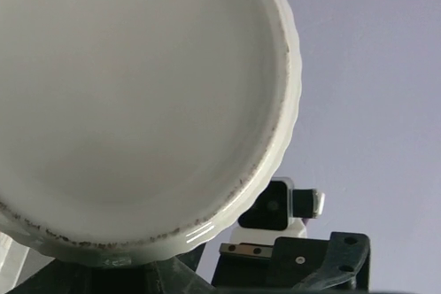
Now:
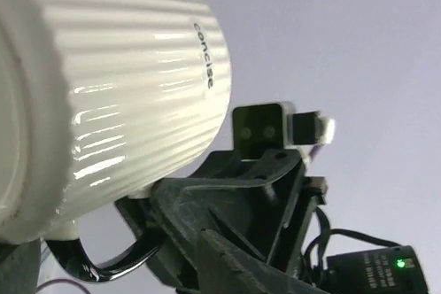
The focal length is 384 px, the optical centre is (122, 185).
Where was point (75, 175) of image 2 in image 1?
moved
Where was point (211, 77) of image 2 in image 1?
moved
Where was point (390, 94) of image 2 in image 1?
[429, 159]
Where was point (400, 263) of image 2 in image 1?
out of view
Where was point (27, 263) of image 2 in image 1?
on the gripper
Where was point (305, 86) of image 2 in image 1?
[339, 152]
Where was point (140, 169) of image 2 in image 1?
moved
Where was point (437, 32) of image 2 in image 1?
out of view
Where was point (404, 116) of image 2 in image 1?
out of view
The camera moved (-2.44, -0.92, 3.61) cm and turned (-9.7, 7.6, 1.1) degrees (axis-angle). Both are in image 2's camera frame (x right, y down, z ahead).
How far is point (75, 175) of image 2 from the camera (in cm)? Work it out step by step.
Match in image 1: it moved, so can't triangulate
Depth ≈ 9.9 cm
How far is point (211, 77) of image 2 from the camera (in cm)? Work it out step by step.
Match in image 1: it moved, so can't triangulate
Depth ≈ 12.9 cm
